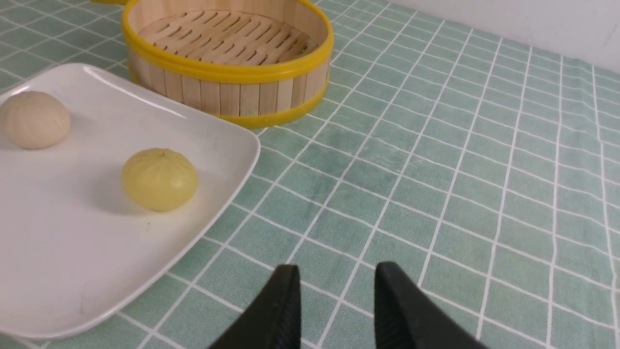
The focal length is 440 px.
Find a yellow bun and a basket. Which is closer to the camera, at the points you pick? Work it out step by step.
Yellow bun: at (159, 179), depth ≈ 32.4 cm
Basket: at (228, 89), depth ≈ 41.3 cm
Compare the depths: 32.4 < 41.3
Answer: yellow bun
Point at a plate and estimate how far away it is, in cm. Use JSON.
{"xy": [58, 271], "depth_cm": 29.8}
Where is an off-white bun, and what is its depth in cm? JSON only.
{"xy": [33, 120], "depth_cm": 35.8}
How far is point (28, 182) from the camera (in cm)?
35.1
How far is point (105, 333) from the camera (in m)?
0.275
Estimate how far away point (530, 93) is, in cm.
58.3
